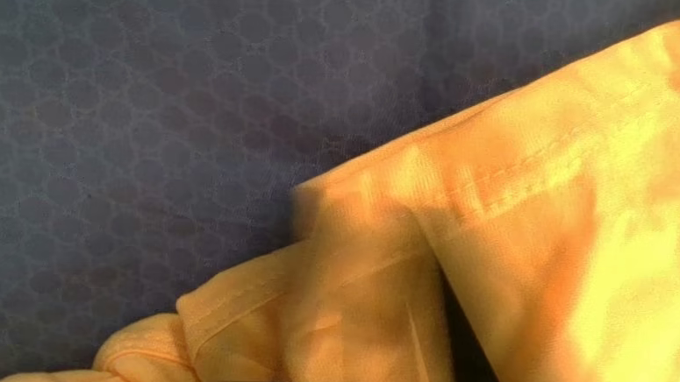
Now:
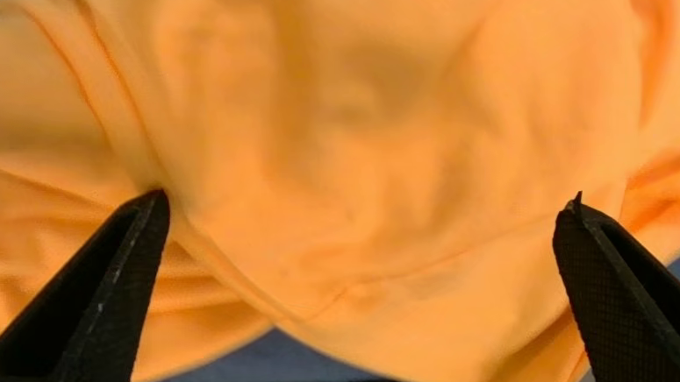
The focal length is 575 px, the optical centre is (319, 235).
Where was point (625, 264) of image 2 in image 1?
on the gripper
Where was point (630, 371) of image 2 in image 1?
on the gripper
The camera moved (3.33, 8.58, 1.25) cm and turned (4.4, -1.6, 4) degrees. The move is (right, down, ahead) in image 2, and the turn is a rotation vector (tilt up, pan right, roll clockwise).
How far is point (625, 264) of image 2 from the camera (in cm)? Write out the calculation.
Match in image 1: it moves with the camera, so can't triangulate
Depth ≈ 9.8 cm
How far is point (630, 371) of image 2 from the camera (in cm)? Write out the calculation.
Match in image 1: it moves with the camera, so can't triangulate
Depth ≈ 9.1 cm
